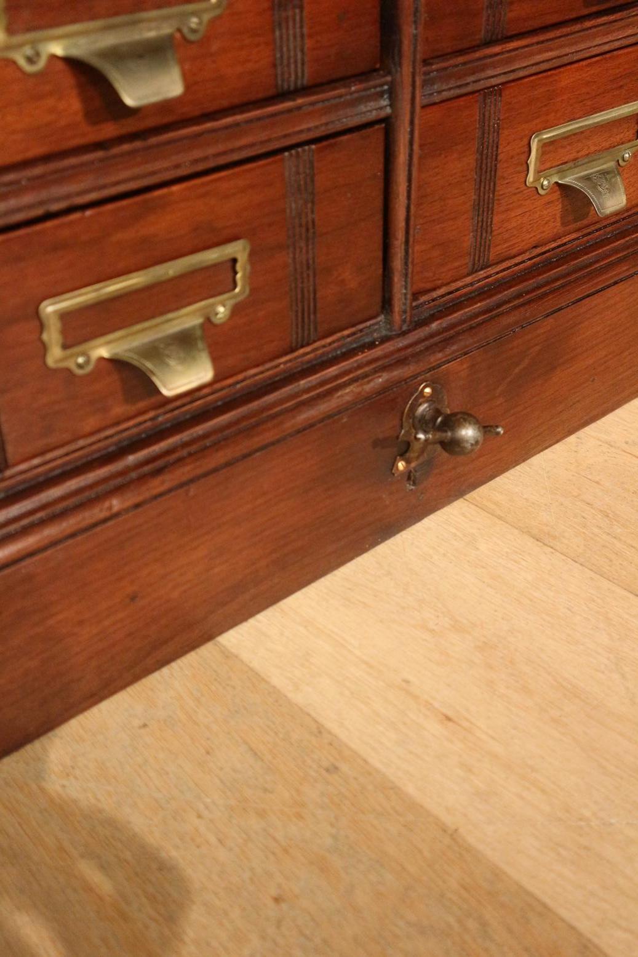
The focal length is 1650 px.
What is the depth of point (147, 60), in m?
0.538
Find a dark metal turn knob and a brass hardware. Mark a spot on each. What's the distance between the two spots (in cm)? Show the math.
Dark metal turn knob: at (435, 432), depth ≈ 68.1 cm
Brass hardware: at (157, 335), depth ≈ 58.4 cm
Gap in the image plane ≈ 11.0 cm
Depth gap = 68.1 - 58.4 = 9.7 cm
Straight-line distance = √(gap in the image plane² + depth gap²) = √(11.0² + 9.7²) = 14.7 cm
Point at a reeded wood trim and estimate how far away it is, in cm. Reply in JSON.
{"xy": [301, 244], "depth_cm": 61.9}
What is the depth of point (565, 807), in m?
0.598
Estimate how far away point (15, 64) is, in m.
0.517
